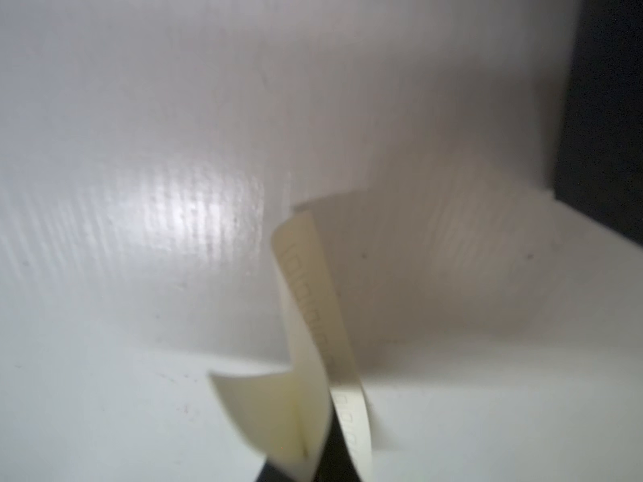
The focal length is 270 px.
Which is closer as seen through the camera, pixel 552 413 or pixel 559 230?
pixel 559 230

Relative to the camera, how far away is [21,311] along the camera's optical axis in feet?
0.26

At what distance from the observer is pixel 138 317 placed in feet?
0.27

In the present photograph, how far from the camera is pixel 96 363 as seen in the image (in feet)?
0.30

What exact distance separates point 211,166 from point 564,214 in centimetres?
9.0

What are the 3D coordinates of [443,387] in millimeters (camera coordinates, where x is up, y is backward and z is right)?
(-52, -107, 46)

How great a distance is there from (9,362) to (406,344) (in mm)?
140

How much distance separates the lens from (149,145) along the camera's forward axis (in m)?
0.06

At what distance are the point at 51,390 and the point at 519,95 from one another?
0.558 ft

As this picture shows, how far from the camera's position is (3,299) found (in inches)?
2.99

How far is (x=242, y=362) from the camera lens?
0.311 ft

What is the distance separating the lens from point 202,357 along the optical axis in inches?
3.66

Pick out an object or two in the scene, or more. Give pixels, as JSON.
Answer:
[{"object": "receipt", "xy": [311, 317]}]

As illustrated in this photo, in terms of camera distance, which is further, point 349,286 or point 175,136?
point 349,286

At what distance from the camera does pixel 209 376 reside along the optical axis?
0.10m

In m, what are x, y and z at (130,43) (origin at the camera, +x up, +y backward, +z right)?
(0.037, -0.051, -0.039)

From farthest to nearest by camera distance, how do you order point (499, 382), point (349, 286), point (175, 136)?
point (499, 382), point (349, 286), point (175, 136)
